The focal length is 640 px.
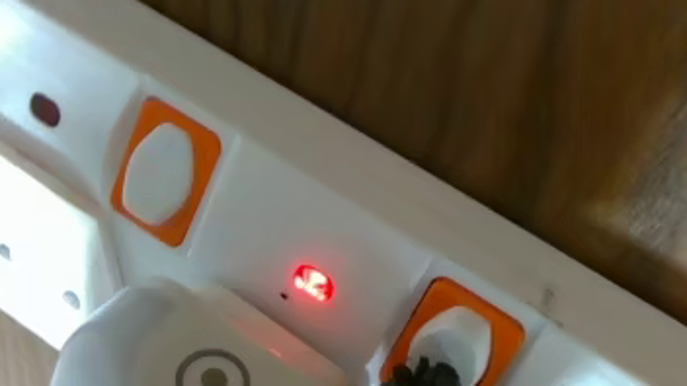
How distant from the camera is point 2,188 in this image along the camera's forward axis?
0.120 m

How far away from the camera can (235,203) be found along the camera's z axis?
10.1cm

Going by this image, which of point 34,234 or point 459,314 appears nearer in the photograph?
point 459,314

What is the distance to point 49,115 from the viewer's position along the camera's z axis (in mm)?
110

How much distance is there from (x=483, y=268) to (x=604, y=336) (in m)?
0.020

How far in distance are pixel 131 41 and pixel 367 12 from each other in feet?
0.131

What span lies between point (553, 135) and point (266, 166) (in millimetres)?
43

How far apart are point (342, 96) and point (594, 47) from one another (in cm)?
4.2

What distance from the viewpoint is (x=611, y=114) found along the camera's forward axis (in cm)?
8.6

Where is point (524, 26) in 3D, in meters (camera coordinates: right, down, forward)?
(0.025, -0.023, 0.087)

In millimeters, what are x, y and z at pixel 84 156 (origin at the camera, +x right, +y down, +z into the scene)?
(-42, -6, 109)

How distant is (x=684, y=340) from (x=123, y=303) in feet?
0.266

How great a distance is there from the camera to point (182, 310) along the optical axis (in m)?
0.087

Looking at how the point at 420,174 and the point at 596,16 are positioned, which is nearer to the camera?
the point at 596,16

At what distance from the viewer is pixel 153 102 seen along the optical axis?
10.3 centimetres

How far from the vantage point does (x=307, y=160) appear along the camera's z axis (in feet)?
0.322

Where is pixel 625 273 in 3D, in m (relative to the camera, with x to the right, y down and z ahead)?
(0.045, 0.013, 0.096)

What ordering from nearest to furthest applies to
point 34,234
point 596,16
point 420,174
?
point 596,16 → point 420,174 → point 34,234

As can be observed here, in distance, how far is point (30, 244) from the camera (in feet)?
0.414

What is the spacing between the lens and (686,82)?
0.079 meters

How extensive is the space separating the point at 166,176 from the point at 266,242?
20 mm

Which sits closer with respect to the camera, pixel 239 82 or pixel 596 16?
pixel 596 16

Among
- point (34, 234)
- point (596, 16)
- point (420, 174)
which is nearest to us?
point (596, 16)
